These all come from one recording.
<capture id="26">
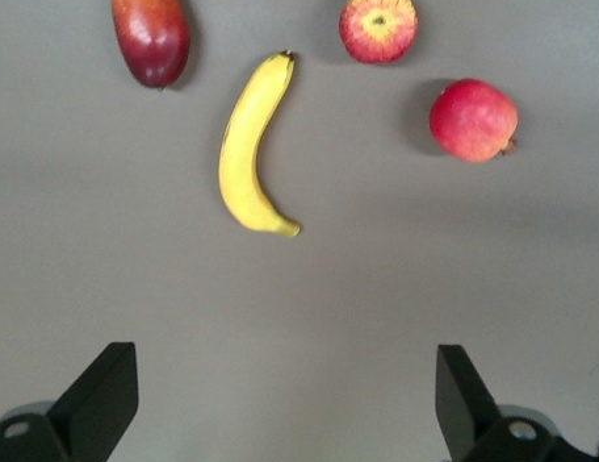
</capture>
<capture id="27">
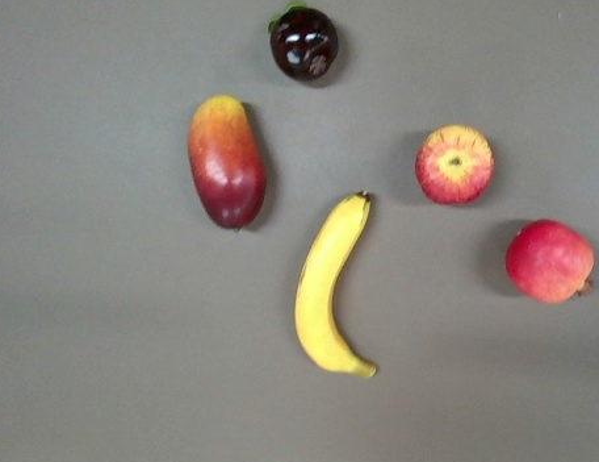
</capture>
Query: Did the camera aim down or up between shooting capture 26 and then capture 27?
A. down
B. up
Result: B
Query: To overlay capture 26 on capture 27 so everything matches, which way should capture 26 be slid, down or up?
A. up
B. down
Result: B
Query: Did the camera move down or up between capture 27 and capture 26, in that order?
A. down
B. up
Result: A
